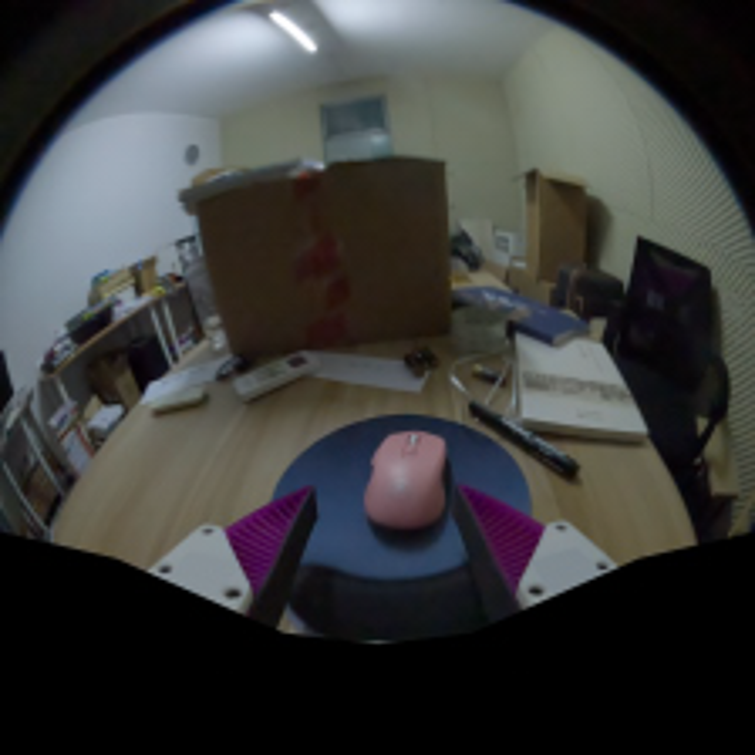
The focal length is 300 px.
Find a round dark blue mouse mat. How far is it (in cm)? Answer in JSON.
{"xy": [352, 581], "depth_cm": 16.8}
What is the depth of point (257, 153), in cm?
289.6
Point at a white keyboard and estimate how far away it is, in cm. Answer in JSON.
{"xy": [315, 372], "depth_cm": 44.8}
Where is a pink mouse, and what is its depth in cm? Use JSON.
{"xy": [406, 483], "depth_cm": 20.7}
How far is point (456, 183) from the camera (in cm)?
292.0
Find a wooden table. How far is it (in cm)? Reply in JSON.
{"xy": [203, 456], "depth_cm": 30.1}
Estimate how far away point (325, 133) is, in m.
2.747
